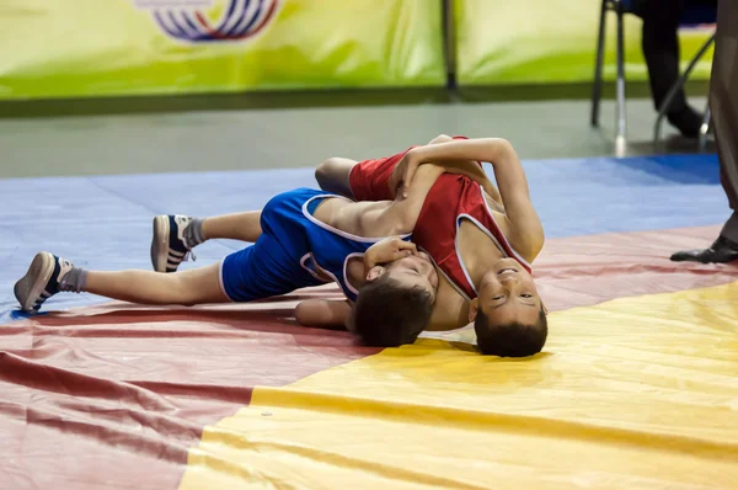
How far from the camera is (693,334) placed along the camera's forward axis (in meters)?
5.21

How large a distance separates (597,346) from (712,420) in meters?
1.03

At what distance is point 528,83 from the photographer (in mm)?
15484

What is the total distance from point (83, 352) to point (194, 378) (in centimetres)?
44

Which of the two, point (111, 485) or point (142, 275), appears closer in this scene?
point (111, 485)

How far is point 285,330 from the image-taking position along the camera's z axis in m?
5.27

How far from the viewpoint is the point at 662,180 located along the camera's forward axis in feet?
31.3

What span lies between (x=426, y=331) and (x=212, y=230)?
1120 millimetres

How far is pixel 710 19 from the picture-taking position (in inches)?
461

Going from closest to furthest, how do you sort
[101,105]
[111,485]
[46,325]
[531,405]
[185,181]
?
[111,485], [531,405], [46,325], [185,181], [101,105]

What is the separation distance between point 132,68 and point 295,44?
131 cm

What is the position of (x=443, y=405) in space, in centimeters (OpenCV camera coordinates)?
(16, 34, 404)

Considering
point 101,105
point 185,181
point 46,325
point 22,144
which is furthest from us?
point 101,105

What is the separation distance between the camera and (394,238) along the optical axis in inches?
196

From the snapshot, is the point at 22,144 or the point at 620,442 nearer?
the point at 620,442

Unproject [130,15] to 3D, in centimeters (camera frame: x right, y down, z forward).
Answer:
(-177, -170, 1399)

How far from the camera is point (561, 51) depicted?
15156 mm

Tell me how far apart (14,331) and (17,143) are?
6539 mm

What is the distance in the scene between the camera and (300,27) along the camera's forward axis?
14.7m

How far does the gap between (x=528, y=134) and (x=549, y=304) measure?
624cm

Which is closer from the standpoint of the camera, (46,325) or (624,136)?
(46,325)

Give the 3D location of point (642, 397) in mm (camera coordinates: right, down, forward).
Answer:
(618, 343, 4254)

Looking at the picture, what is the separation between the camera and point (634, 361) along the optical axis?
4.75 m
